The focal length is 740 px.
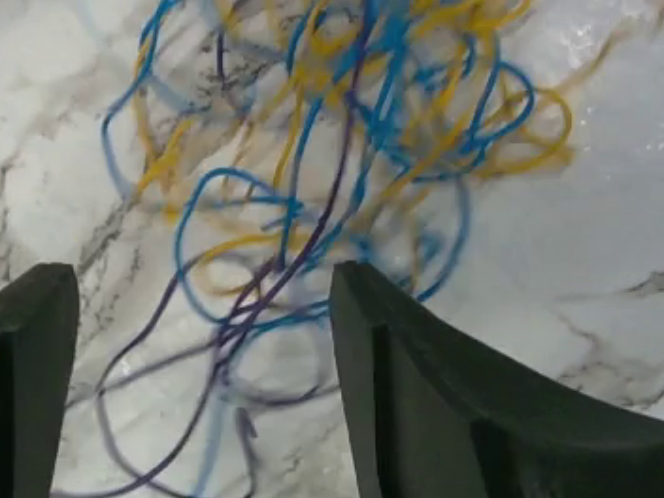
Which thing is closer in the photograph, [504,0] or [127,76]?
[504,0]

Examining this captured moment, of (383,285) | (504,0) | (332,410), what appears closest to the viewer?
(383,285)

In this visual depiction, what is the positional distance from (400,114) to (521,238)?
49mm

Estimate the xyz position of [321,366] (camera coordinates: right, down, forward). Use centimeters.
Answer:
(-0.4, 3.6, 23.6)

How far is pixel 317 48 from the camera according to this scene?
0.739 ft

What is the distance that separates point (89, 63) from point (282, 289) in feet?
0.340

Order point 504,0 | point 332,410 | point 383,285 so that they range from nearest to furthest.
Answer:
point 383,285, point 504,0, point 332,410

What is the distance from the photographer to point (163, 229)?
24.6 cm

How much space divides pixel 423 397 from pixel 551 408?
0.016m

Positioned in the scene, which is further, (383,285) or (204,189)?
(204,189)

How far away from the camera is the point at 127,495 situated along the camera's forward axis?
260mm

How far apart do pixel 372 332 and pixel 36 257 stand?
0.182 m

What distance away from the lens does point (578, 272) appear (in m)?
0.214

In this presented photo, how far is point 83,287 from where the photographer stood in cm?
25.6

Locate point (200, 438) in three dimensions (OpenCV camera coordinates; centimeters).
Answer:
(-4.4, 6.3, 25.0)

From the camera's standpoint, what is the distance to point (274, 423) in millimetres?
242

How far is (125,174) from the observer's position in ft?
0.812

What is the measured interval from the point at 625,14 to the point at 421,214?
0.250 ft

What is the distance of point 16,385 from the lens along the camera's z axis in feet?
0.348

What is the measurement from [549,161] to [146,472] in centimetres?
16.7

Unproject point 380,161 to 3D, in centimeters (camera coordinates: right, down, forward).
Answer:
(1.4, -2.6, 22.4)

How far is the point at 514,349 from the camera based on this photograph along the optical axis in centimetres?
22.0

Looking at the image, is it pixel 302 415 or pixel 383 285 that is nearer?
pixel 383 285
